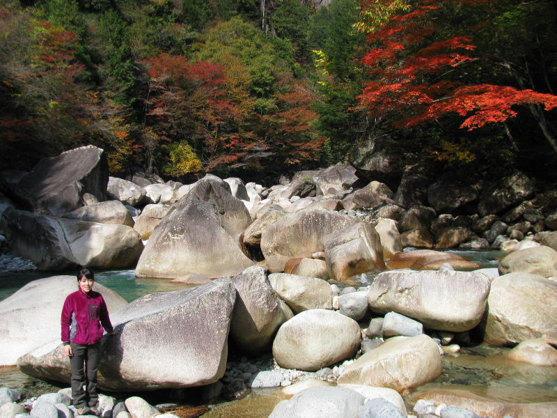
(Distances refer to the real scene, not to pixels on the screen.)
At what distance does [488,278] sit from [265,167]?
1041 inches

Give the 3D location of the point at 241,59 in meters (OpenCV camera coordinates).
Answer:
(-2.62, -10.70, 30.38)

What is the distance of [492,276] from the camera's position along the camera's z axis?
22.0 ft

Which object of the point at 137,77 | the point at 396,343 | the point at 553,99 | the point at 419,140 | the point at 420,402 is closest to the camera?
the point at 420,402

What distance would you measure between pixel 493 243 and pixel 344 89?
10.2 metres

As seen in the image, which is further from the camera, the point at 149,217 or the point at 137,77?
the point at 137,77

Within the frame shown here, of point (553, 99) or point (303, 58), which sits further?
point (303, 58)

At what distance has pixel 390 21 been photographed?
44.1 feet

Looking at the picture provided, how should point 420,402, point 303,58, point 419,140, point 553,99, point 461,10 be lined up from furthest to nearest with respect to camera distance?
1. point 303,58
2. point 419,140
3. point 461,10
4. point 553,99
5. point 420,402

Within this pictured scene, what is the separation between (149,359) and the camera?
3734 mm

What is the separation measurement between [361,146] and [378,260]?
11.2 m

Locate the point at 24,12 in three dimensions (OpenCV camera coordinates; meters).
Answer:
(-14.01, -10.83, 23.34)

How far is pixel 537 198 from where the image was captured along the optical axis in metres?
12.7

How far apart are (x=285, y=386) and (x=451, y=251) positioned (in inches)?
346

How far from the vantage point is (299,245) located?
9.78m

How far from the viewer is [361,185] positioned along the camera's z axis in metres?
20.4

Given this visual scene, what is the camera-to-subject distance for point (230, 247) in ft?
31.3

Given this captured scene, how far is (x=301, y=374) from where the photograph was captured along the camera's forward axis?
454cm

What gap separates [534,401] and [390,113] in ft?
47.8

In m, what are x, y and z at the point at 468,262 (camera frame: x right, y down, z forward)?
(3.98, 1.13, 8.86)

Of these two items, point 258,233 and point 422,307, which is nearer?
point 422,307

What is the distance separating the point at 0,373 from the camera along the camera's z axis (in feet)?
14.6

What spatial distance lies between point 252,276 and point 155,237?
213 inches
